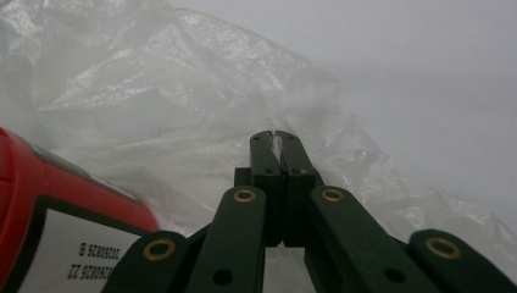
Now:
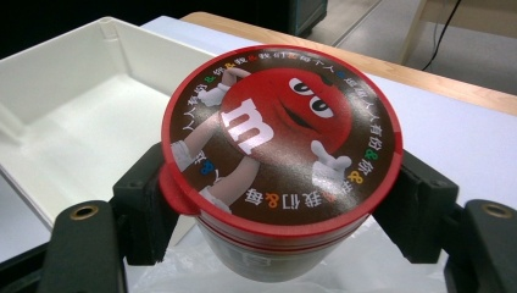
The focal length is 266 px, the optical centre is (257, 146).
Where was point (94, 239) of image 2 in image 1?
on the gripper
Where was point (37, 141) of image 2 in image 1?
out of view
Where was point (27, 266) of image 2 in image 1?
on the gripper
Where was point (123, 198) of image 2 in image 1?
on the gripper
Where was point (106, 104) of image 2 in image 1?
out of view
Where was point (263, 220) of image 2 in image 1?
moved
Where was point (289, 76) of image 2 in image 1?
out of view
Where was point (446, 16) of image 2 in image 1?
out of view
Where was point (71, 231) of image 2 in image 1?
on the gripper
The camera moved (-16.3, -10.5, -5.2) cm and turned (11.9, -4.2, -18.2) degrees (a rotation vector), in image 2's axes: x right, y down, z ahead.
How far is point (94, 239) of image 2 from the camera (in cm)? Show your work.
Same point in image 1: it moves with the camera, so can't triangulate
Depth ≈ 5.5 cm
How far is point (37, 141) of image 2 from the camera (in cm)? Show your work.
Same point in image 1: out of view, so can't triangulate
Depth ≈ 32.2 cm
